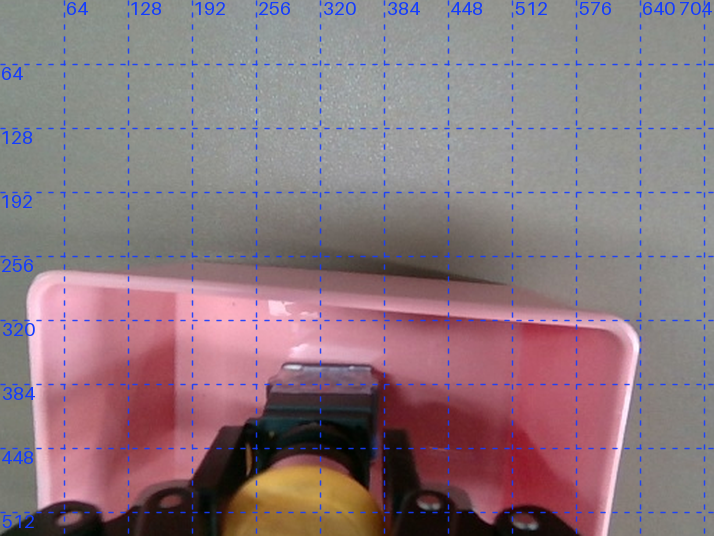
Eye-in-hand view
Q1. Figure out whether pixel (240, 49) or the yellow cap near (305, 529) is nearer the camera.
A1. Going with the yellow cap near (305, 529).

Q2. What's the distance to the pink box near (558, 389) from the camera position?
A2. I'd say 16.7cm.

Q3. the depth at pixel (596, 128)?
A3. Roughly 18.4cm from the viewpoint.

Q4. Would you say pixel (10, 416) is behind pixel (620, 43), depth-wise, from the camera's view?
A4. Yes.

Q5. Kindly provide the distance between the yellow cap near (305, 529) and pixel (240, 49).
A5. It's about 15.4cm.

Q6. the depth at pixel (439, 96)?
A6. Pixel (439, 96) sits about 18.5cm away.

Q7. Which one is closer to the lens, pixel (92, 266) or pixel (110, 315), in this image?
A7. Going with pixel (110, 315).

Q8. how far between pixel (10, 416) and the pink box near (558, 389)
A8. Best guess: 21.0cm.

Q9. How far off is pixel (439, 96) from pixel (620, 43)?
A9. roughly 6.2cm

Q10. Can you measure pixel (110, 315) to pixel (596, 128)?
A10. The distance is about 16.9cm.

